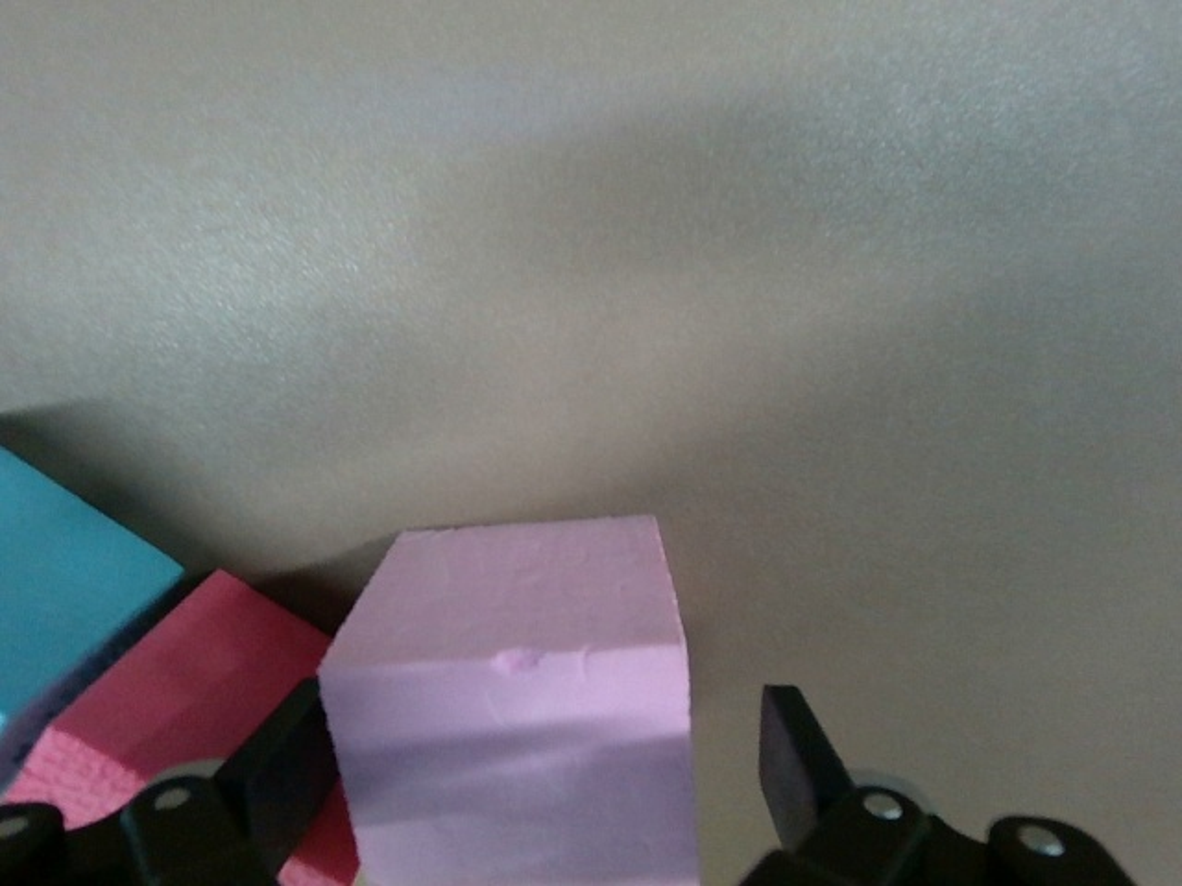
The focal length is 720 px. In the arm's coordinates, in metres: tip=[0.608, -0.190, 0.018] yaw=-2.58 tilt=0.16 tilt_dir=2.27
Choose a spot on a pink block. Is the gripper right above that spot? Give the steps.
Pink block: pixel (519, 713)
Where the gripper would land: (551, 721)
Offset right in the image ≈ -0.003 m
Offset up in the image ≈ 0.027 m
Image right, in the arm's axes = (cos(yaw), sin(yaw)) = (cos(-2.58), sin(-2.58)) = (-0.846, -0.533)
Image up, in the arm's axes = (-sin(yaw), cos(yaw)) = (0.533, -0.846)
Move = offset right × image right + offset up × image up = -0.003 × (-0.846, -0.533) + 0.027 × (0.533, -0.846) = (0.017, -0.021) m
Target = tip + move = (0.608, -0.190) + (0.017, -0.021) = (0.625, -0.211) m
Length of the move = √(0.017² + (-0.021)²) = 0.027 m
Lined up (within 0.02 m)? 0.027 ≥ 0.02, so no
